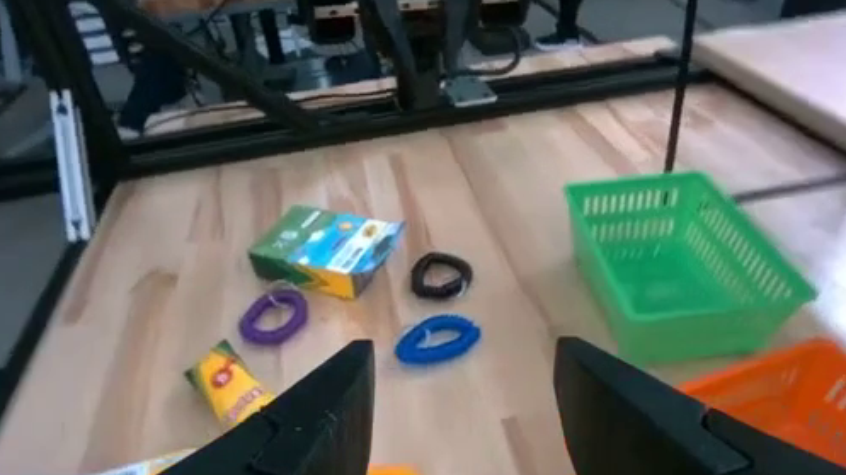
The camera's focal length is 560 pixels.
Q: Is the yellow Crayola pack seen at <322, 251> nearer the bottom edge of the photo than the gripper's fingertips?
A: no
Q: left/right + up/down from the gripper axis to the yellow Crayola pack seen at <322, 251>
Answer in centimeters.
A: left 9 cm / down 8 cm
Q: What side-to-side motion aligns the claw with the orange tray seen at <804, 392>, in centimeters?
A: right 19 cm
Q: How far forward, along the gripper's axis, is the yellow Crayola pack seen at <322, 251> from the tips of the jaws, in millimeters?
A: approx. 323 mm
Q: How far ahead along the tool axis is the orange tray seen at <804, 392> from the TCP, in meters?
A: approx. 0.16 m
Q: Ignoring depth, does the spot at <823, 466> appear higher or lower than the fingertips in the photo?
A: lower
